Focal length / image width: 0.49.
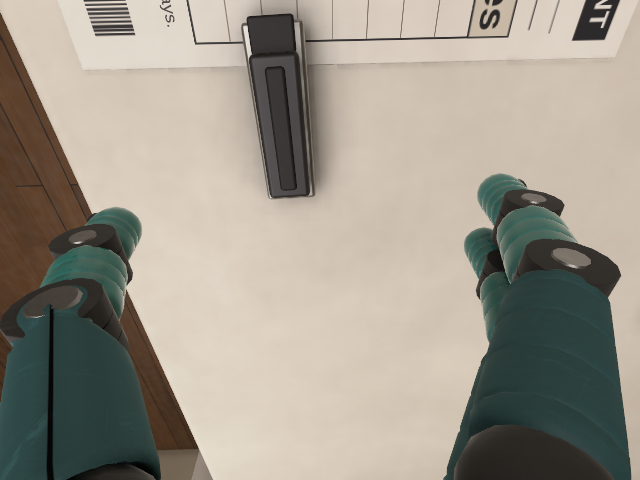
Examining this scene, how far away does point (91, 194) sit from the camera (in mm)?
295

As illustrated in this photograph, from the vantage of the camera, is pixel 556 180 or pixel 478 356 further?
pixel 478 356

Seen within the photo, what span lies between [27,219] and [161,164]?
1231 millimetres

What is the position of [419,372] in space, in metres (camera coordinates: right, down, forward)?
(0.139, 0.186, 0.452)

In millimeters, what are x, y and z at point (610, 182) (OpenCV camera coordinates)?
(271, -54, 301)

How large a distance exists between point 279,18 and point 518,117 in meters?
0.204

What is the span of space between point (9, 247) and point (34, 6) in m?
1.377

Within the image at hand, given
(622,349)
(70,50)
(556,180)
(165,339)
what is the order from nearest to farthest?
(70,50)
(556,180)
(165,339)
(622,349)

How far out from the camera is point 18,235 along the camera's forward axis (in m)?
1.167

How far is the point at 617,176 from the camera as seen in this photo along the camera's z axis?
29.8 centimetres

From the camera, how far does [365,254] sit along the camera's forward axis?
0.339 m

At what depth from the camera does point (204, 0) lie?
0.718ft

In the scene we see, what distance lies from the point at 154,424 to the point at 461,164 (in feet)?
7.329

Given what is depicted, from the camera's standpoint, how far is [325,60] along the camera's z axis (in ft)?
0.787

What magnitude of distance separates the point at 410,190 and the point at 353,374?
0.920 feet

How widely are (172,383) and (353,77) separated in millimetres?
451

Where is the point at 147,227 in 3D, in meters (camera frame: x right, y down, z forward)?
(-0.169, -0.012, 0.315)

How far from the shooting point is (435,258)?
0.344 meters

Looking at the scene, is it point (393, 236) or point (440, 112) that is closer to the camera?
point (440, 112)

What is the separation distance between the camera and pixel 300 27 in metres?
0.213

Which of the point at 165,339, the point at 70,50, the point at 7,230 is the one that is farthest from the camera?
the point at 7,230

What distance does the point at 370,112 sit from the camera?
262mm
